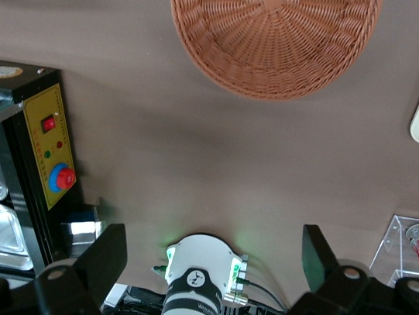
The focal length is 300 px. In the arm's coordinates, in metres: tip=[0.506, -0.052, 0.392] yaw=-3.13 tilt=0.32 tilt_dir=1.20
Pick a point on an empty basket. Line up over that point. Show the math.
Empty basket: at (275, 12)
Spot straight below the gripper: (257, 63)
Error right in the picture ≈ 0.028 m
Error up in the picture ≈ 0.079 m
Picture right, in the arm's axes = (cos(yaw), sin(yaw)) = (cos(-3.13), sin(-3.13)) = (-1.000, -0.012)
Picture up, in the arm's axes = (-sin(yaw), cos(yaw)) = (0.012, -1.000)
Move = error right * picture right + error up * picture up = 0.028 * (-1.000, -0.012) + 0.079 * (0.012, -1.000) = (-0.027, -0.079) m
Goal = tip + move = (0.506, -0.052) + (-0.027, -0.079) = (0.479, -0.131) m
Distance to move = sqrt((-0.027)^2 + (-0.079)^2) = 0.083 m
Lined up to begin with (within 0.02 m)? 0.083 >= 0.02, so no
